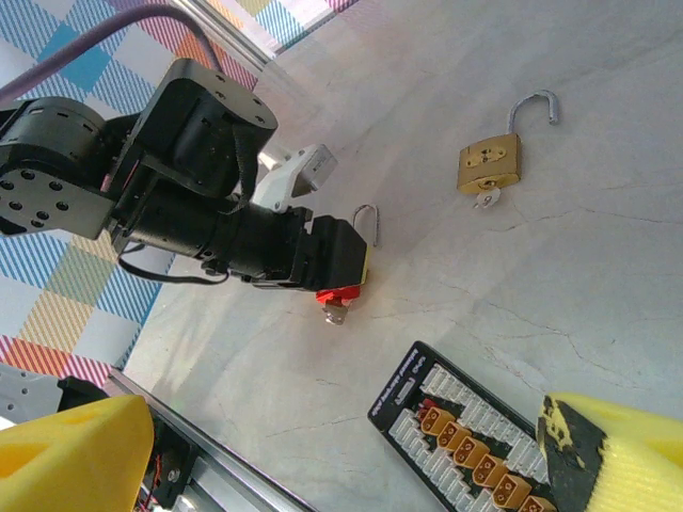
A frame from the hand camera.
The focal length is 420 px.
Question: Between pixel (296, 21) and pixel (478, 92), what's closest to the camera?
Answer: Pixel (478, 92).

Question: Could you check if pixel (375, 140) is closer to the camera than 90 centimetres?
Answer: Yes.

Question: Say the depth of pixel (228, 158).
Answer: 25.3 centimetres.

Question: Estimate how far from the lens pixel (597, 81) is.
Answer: 30.6 centimetres.

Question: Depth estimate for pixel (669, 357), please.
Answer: 20.7 centimetres.

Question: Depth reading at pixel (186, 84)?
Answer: 23.0 centimetres.

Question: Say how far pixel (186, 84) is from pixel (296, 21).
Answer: 72.1 centimetres.

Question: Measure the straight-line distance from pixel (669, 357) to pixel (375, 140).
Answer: 35.4 centimetres.

